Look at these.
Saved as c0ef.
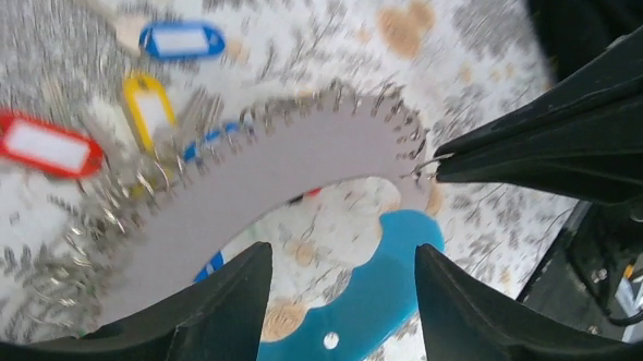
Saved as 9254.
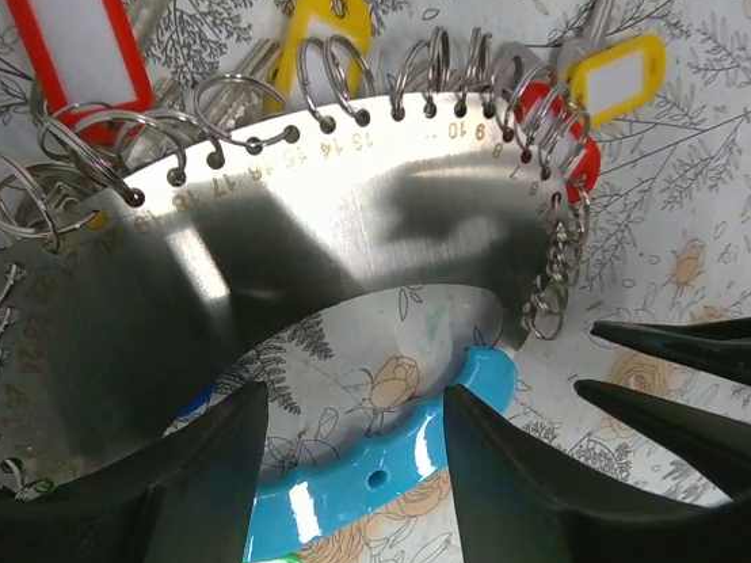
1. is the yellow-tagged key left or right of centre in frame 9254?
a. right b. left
a
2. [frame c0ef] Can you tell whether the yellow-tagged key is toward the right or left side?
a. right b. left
b
